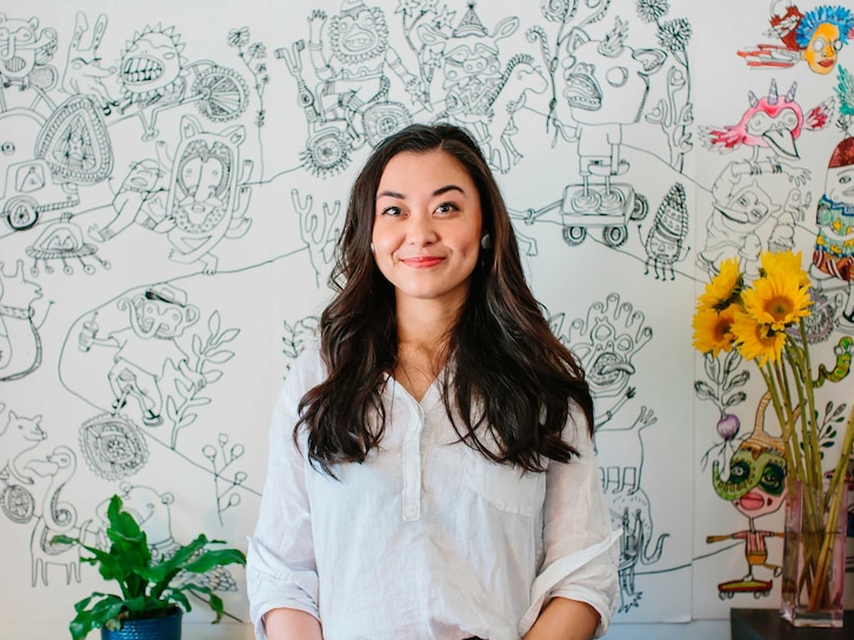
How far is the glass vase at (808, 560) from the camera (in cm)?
172.9
